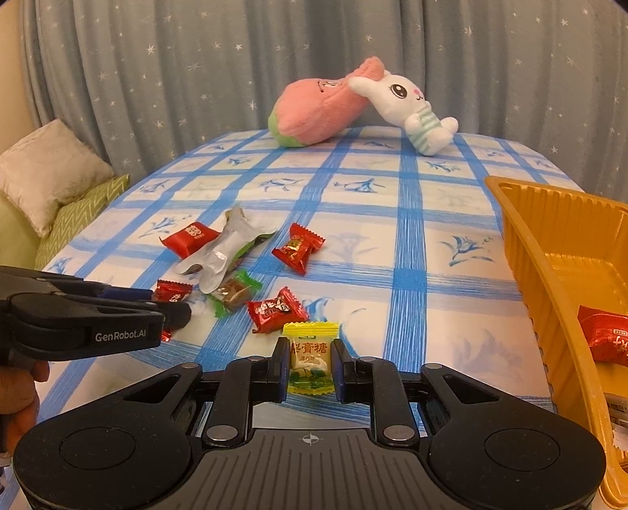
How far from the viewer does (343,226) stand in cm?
30.2

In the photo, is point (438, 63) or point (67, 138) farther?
point (67, 138)

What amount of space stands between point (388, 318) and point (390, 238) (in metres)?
0.100

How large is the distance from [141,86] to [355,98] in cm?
71.4

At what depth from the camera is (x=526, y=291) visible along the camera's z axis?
0.183m

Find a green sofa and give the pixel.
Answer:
(8,237)

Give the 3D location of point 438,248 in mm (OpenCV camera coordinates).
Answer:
(114, -7, 261)

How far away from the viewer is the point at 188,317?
204mm

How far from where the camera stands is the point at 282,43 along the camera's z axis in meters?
0.623

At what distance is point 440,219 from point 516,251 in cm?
10.8

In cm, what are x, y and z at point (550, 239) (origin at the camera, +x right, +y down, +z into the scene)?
(23.2, -2.0, 23.1)

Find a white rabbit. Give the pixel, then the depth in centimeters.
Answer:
[408,107], 42.1 centimeters

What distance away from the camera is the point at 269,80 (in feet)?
2.288

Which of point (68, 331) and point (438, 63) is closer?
point (68, 331)

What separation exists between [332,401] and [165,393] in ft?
0.346

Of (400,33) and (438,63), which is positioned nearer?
(400,33)

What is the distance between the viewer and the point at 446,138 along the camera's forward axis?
0.412 m

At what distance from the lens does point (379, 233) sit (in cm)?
28.7

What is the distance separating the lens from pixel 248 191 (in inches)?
15.33
